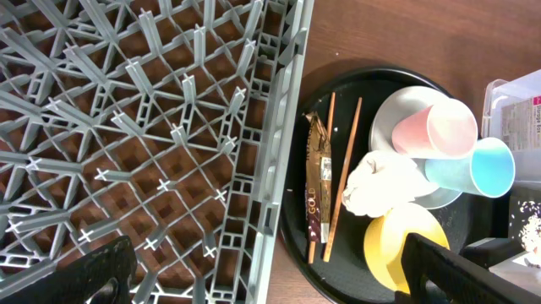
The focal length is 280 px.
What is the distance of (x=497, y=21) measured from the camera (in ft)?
1.691

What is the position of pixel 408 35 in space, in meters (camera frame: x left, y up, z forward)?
(-0.232, 0.199, 0.460)

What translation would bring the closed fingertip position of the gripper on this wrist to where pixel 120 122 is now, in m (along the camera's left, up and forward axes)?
(0.147, 0.063, 0.172)

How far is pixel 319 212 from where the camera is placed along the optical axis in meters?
0.346

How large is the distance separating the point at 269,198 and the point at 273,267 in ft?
0.424

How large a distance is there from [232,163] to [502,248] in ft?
0.902

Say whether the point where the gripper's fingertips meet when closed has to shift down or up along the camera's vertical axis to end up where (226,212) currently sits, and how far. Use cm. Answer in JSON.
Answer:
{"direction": "down", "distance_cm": 4.0}

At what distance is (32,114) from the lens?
29.3 centimetres

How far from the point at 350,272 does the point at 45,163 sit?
0.395 m

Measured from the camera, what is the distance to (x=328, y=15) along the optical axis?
0.425m

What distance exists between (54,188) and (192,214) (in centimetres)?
15.2

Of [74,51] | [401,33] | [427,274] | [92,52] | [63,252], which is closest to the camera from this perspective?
[427,274]

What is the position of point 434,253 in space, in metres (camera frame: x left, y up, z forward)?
(-0.047, -0.029, 0.078)

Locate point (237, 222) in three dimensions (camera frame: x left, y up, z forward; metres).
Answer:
(0.042, -0.087, 0.342)

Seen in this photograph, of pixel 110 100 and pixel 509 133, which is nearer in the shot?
pixel 110 100

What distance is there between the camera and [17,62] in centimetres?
30.1

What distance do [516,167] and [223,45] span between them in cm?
46.5

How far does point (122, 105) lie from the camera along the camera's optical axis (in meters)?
0.322

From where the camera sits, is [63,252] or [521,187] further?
[521,187]

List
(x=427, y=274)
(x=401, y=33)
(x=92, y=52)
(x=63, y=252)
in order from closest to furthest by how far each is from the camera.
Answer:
(x=427, y=274)
(x=63, y=252)
(x=92, y=52)
(x=401, y=33)

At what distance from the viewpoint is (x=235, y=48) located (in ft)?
1.212

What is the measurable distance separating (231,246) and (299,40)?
0.252 meters

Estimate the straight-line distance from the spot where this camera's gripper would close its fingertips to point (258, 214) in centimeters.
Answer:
25.0

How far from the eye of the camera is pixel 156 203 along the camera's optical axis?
0.331 metres

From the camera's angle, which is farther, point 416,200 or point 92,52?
point 416,200

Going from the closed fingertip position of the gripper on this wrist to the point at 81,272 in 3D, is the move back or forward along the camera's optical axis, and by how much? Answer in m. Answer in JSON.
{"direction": "back", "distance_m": 0.026}

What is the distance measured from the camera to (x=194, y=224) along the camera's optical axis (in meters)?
0.336
